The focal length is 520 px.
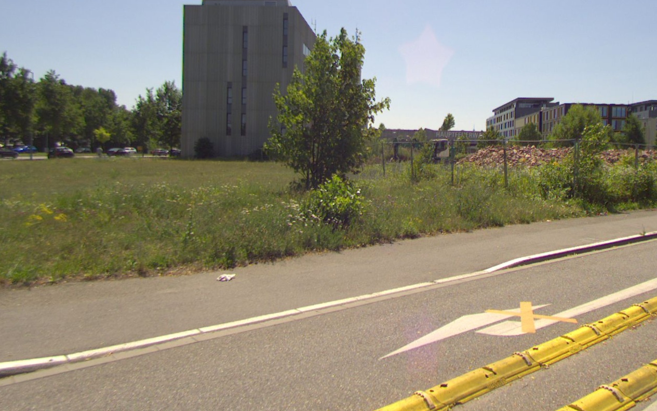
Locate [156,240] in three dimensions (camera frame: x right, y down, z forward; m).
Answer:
(-2.50, 0.48, 7.98)

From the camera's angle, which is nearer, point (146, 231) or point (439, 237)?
point (146, 231)

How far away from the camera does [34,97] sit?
5666 centimetres

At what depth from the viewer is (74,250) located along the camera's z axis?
7.28m

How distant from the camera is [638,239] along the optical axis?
9.45 metres

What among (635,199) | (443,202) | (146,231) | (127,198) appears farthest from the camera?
(635,199)

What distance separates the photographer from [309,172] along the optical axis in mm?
16647

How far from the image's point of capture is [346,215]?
912 centimetres

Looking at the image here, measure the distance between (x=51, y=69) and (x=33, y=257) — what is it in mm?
66112

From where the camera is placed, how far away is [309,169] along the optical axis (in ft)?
54.8

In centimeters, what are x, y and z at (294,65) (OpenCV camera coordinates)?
(-108, -436, 1654)

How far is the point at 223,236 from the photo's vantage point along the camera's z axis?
7.93 metres

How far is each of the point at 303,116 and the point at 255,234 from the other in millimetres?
9727

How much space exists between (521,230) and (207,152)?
72272mm

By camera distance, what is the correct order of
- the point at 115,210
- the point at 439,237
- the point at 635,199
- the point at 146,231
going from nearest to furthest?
the point at 146,231
the point at 439,237
the point at 115,210
the point at 635,199

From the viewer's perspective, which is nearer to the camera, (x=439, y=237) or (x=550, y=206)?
(x=439, y=237)

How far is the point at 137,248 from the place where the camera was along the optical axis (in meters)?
6.98

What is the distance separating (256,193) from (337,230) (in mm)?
7093

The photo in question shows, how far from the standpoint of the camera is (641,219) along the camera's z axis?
11868 millimetres

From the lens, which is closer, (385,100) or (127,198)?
(127,198)

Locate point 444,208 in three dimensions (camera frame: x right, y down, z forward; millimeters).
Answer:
(2559, 53, 11207)

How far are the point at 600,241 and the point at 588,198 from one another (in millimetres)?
5545

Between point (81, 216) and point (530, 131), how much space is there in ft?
248
